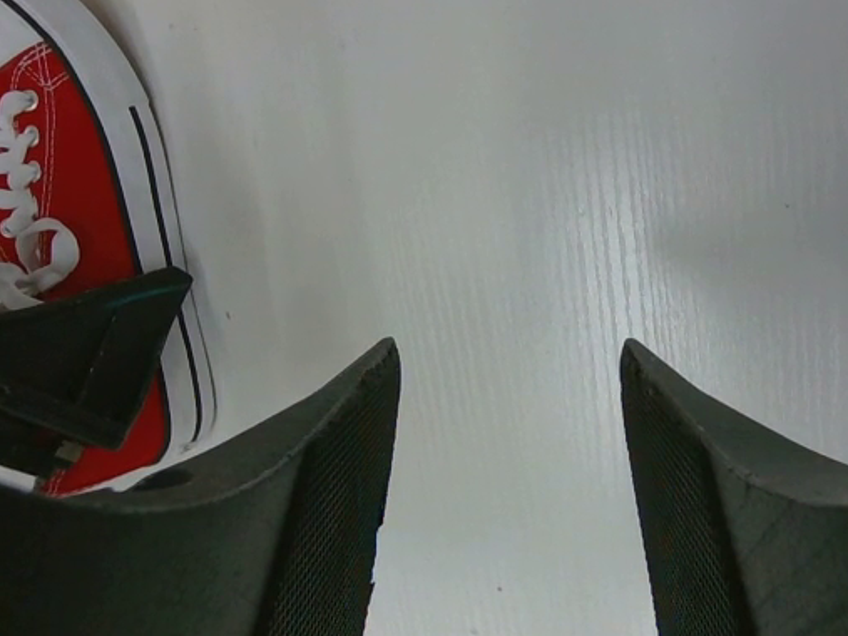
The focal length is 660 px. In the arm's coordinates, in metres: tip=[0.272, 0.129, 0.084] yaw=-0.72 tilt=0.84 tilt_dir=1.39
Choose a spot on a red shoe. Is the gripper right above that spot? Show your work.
Red shoe: pixel (81, 210)
Where the gripper would land: (623, 291)
Gap right in the image ≈ -0.244 m
Gap up in the image ≈ 0.020 m
Image right, in the arm's axes = (cos(yaw), sin(yaw)) = (cos(-0.72), sin(-0.72)) = (0.752, -0.659)
Image up, in the arm's axes = (-sin(yaw), cos(yaw)) = (0.659, 0.752)
Move = gap right · image right + gap up · image up = -0.244 · (0.752, -0.659) + 0.020 · (0.659, 0.752) = (-0.170, 0.176) m
Target = tip + move = (0.272, 0.129) + (-0.170, 0.176) = (0.102, 0.305) m
Distance to move = √((-0.170)² + 0.176²) = 0.245 m
Lined up (within 0.02 m)? 0.245 ≥ 0.02, so no
